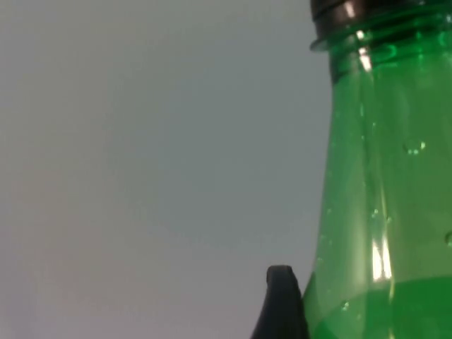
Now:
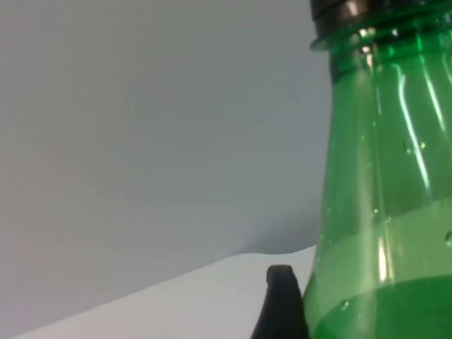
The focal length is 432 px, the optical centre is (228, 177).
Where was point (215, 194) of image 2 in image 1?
out of view
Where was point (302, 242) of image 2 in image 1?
out of view
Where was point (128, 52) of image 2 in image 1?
out of view
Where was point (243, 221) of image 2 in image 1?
out of view
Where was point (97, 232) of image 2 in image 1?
out of view
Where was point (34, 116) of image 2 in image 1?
out of view
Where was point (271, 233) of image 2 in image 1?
out of view
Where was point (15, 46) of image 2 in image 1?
out of view
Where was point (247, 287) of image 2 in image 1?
out of view
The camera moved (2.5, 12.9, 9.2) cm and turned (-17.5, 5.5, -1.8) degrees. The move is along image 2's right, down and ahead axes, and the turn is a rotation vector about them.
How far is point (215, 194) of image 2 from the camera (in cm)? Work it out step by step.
In image 1: out of view, so can't triangulate
Depth ~ 38.9 cm
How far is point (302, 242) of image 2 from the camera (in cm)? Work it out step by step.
In image 1: out of view, so can't triangulate
Depth ~ 44.9 cm
